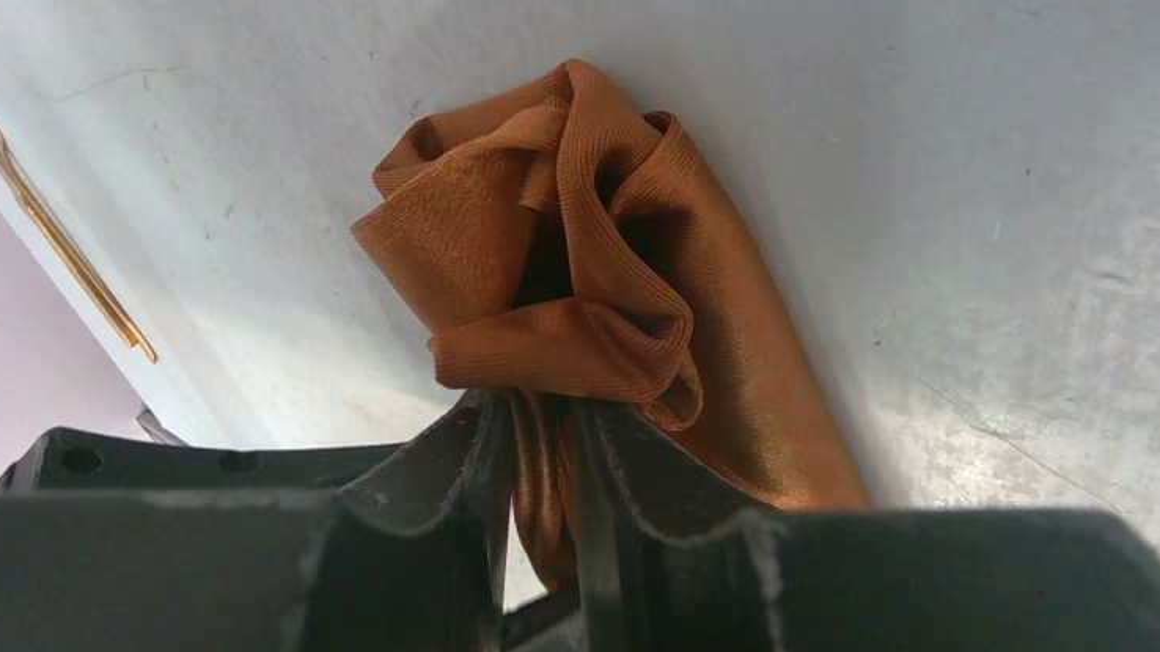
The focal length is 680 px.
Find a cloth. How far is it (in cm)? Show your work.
Position in the image: (541, 156)
Opposite edges: (500, 389), (756, 251)
Apparent size = sqrt((756 - 500)^2 + (389 - 251)^2) = 291 px
Real size: about 5.0 cm
Depth = focal length * real size / apparent size = 680 * 5.0 / 291 = 11.7 cm
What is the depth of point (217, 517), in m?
0.033
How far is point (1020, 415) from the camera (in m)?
0.103
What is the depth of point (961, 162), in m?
0.087
